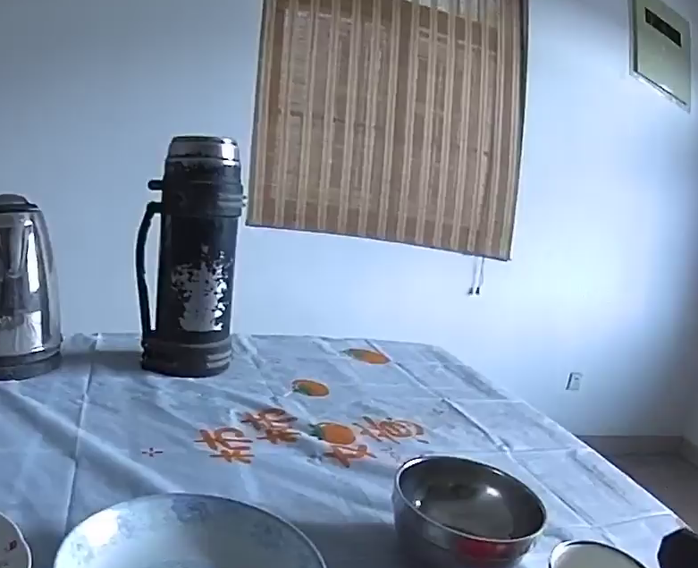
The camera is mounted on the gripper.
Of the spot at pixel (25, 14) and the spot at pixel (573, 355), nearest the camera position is the spot at pixel (25, 14).
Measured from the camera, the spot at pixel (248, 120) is 1.95 metres away.
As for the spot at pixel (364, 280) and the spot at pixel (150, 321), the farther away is the spot at pixel (364, 280).
